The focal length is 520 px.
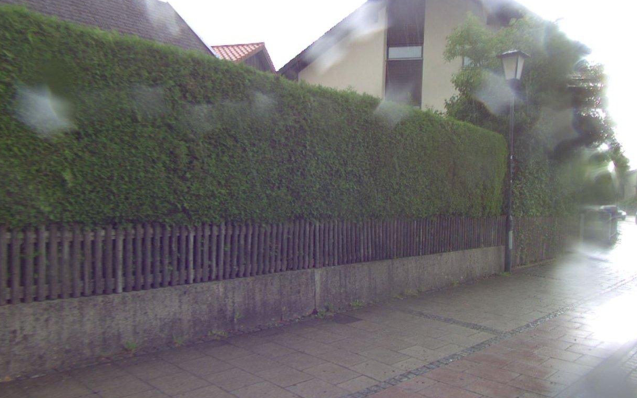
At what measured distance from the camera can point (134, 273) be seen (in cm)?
447

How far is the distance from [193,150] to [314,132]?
5.60ft

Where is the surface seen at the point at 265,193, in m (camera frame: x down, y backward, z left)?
(-0.06, -5.44, 0.55)

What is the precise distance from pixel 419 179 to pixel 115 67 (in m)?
4.79

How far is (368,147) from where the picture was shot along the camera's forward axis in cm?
683

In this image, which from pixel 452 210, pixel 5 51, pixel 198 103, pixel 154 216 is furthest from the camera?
pixel 452 210

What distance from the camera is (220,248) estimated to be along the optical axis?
5100 millimetres

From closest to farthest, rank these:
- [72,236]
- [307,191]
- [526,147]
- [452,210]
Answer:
[72,236], [307,191], [452,210], [526,147]

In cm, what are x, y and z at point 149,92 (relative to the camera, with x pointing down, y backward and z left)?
(-88, -444, 147)

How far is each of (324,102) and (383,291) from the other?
2.57 meters

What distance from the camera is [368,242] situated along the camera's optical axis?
705 cm

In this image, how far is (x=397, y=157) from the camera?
24.1 ft

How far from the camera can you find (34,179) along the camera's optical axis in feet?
12.2

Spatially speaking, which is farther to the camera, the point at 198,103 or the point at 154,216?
the point at 198,103

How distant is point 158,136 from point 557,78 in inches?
370

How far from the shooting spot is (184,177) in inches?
184

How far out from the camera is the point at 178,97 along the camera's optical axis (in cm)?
466

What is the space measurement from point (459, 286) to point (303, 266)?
344 cm

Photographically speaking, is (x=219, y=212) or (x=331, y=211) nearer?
(x=219, y=212)

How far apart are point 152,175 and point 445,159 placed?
16.9ft

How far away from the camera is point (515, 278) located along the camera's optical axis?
9509mm

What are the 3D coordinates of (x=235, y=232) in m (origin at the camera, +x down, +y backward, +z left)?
(0.33, -5.22, 0.84)

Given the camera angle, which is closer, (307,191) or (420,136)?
(307,191)
